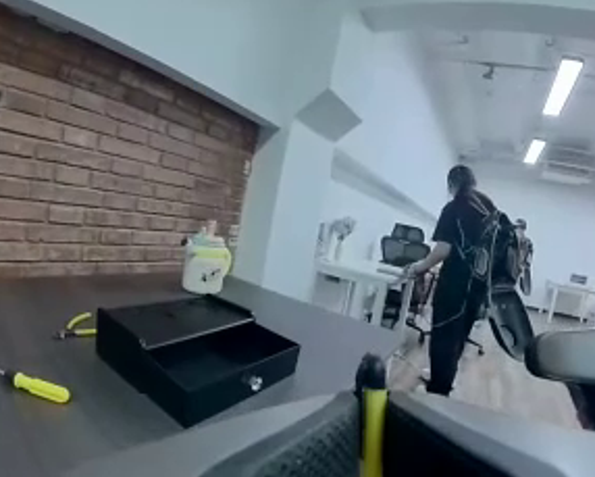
**What is the depth value of the point at (x=200, y=138) in feet? Return JSON.**
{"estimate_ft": 4.2}

**Report the depth value at the point at (x=184, y=309). I need it in feet. Return JSON.**
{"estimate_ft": 1.9}

**which of the point at (x=504, y=46) and the point at (x=132, y=119) does the camera see from farther away
Return JSON.**
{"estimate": "point at (x=504, y=46)"}

**Which object has the greater depth, the point at (x=236, y=38) or the point at (x=425, y=48)? Return JSON.**
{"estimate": "point at (x=425, y=48)"}

**distance camera the point at (x=179, y=267)
I need it in feet. Return JSON.**
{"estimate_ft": 4.3}

